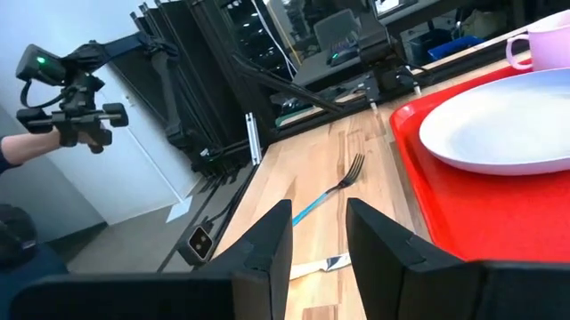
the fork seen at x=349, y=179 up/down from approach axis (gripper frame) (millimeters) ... 148 down
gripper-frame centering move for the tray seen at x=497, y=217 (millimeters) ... 208 right and 107 down
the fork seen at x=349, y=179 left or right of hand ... right
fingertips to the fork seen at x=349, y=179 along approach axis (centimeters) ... 36
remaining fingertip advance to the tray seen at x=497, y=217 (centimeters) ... 17
